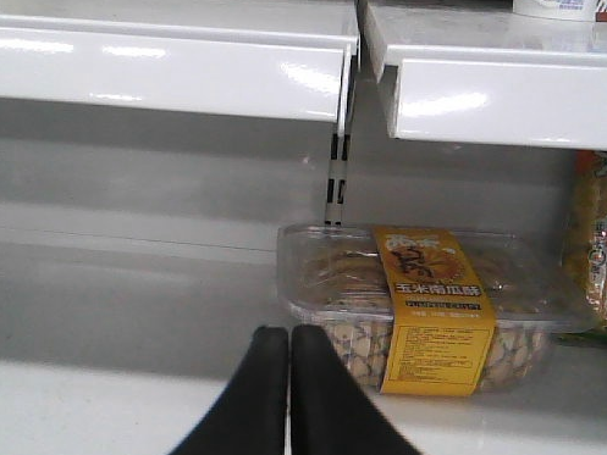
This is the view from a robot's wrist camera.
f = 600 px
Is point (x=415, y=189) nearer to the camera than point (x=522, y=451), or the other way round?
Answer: Point (x=522, y=451)
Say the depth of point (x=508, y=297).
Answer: 46.6 cm
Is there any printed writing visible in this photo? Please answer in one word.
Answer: Yes
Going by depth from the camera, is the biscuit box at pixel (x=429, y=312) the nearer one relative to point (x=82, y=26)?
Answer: No
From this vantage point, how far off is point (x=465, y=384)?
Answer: 47.5 cm
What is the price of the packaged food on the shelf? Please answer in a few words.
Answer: The photo does not show it.
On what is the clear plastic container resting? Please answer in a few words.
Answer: On a white shelf.
